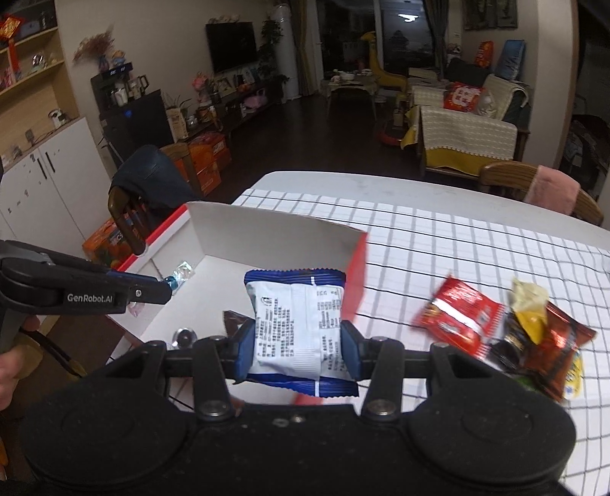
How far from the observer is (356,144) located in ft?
8.139

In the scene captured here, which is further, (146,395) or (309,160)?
(309,160)

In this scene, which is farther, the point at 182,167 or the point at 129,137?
the point at 129,137

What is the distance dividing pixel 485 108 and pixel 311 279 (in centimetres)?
219.0

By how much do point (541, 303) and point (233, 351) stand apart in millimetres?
392

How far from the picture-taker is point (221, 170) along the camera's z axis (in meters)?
2.363

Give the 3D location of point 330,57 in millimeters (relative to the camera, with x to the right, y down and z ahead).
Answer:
(523, -3395, 3814)

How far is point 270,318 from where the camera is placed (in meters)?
0.144

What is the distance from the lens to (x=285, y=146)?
2579 millimetres

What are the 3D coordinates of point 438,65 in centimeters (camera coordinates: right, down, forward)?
(217.0, -306.3, 323.9)

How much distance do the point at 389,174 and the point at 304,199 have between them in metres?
1.665

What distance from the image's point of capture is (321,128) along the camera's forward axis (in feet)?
9.520

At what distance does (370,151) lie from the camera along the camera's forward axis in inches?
91.72

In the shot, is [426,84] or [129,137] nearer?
[129,137]

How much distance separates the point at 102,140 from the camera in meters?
1.722

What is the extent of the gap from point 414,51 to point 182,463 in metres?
5.001

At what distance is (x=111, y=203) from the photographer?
0.681 m
